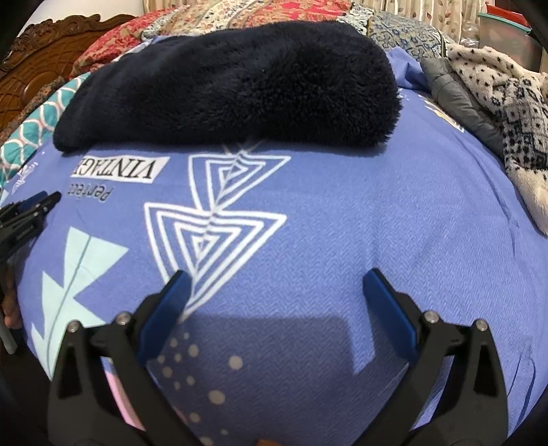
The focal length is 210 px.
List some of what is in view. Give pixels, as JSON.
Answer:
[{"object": "grey garment", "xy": [452, 100]}, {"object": "cream patterned knit", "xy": [507, 113]}]

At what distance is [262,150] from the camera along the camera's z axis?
172 mm

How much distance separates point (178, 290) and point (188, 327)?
0.065ft

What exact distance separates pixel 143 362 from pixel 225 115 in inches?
6.54

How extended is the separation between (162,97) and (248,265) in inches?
6.68

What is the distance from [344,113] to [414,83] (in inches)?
14.05

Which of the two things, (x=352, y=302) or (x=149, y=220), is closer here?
(x=352, y=302)

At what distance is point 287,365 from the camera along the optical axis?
7.7 cm

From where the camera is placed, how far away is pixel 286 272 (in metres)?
0.11

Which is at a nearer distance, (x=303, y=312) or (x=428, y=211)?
(x=303, y=312)

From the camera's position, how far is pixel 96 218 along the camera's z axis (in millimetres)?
131

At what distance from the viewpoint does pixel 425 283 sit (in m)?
0.09

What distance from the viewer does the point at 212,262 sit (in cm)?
11.1

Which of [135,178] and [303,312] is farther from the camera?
[135,178]

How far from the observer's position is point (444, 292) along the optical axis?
0.09 m

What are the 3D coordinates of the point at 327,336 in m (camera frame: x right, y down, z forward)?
(0.024, 0.054, 0.085)

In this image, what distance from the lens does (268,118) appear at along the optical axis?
15.1 centimetres

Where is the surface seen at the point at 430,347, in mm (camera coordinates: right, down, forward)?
(53, 44, 48)
